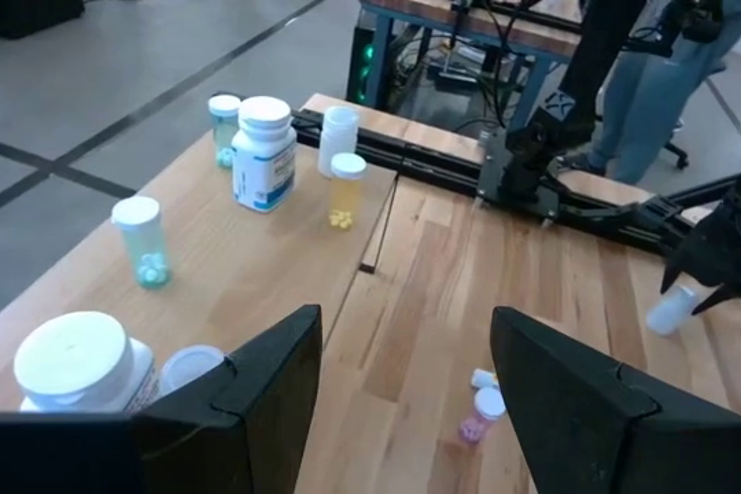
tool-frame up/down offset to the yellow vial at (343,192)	Down by 0.9 inches.
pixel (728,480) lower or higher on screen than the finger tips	Lower.
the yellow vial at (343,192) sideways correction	Left by 1.4 inches.
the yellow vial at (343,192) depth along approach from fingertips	10.2 inches.
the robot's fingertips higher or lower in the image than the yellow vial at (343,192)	Lower.
